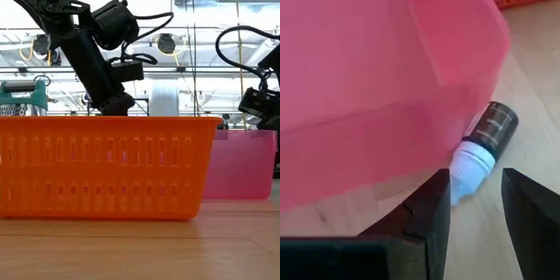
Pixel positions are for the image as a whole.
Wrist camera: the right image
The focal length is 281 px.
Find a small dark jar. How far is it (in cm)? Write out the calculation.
Position in the image: (485, 139)
Edges: (460, 143), (494, 164)
Size in the image = √((494 - 460)² + (164 - 143)²) = 40 px
Real size ≈ 1.7 cm
Depth = focal length × real size / size in the image = 281 × 1.7 / 40 = 11.9 cm
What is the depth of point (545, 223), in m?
0.07
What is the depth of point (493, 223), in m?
0.12
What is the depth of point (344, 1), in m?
0.19
